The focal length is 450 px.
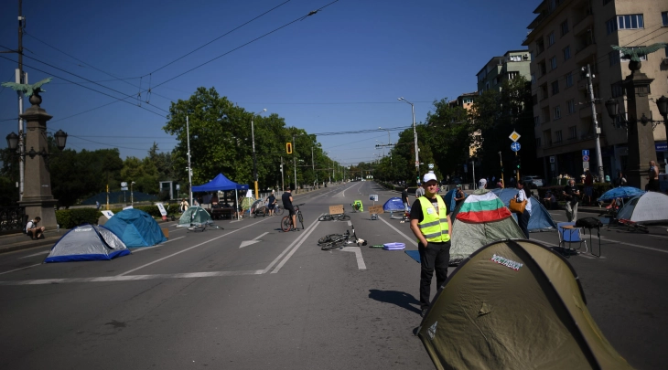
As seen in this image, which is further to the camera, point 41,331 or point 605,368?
point 41,331

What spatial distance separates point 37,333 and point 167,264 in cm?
566

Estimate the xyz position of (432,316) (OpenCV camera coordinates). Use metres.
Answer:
(1.12, 1.50, 5.10)

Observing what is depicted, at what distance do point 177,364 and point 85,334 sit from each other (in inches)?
83.2

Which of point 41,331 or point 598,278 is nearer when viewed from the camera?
point 41,331

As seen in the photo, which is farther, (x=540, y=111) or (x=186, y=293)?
(x=540, y=111)

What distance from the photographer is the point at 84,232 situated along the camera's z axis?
13.7 metres

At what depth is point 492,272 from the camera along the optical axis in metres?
4.57

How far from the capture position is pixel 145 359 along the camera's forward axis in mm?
4965

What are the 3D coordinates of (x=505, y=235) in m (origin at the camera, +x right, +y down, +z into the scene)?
(3.69, 1.08, 9.62)

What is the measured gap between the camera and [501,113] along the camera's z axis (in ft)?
198

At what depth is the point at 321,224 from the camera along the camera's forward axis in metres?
22.3

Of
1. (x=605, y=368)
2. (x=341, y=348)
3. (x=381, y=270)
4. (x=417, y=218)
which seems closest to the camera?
(x=605, y=368)

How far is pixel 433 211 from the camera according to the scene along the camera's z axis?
5.95 meters

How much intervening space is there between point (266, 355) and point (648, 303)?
5.23 meters

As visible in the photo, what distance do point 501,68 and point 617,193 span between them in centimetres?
6044

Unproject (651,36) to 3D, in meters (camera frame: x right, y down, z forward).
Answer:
(25.00, -11.76, 35.22)

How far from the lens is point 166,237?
61.6 feet

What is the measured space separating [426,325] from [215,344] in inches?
98.8

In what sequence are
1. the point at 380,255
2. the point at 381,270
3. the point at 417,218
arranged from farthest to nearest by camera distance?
the point at 380,255
the point at 381,270
the point at 417,218

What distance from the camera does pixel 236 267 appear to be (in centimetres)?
1088

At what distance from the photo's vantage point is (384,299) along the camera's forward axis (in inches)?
279

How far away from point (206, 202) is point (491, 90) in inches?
1599
